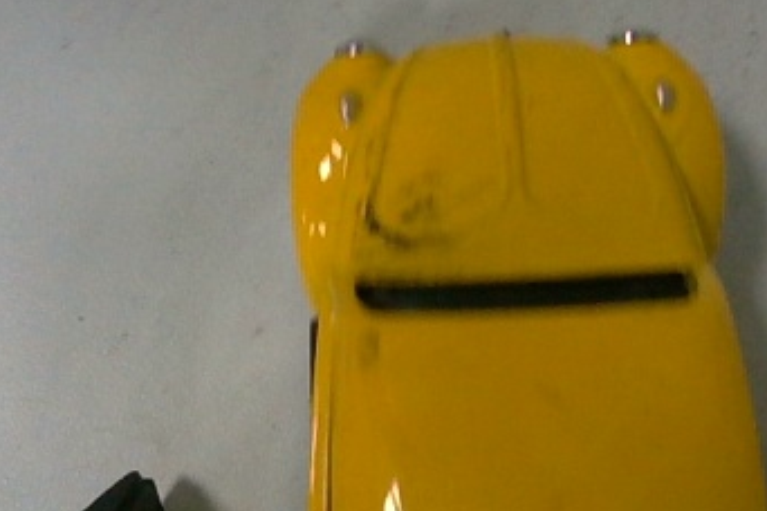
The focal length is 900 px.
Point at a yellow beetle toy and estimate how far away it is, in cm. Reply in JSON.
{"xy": [534, 478], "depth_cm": 7.7}
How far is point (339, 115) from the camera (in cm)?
9.3
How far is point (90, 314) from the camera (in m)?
0.109
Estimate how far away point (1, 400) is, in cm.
10.6
